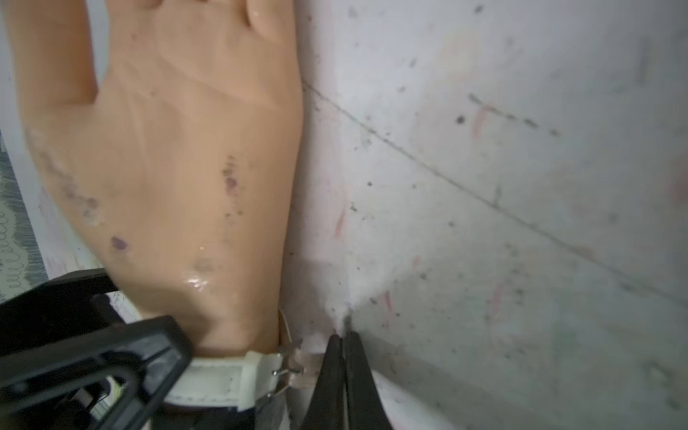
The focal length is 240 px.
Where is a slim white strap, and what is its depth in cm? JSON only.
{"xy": [218, 382], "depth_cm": 8.4}
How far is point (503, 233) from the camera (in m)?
0.064
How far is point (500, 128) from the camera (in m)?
0.060
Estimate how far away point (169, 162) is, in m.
0.073
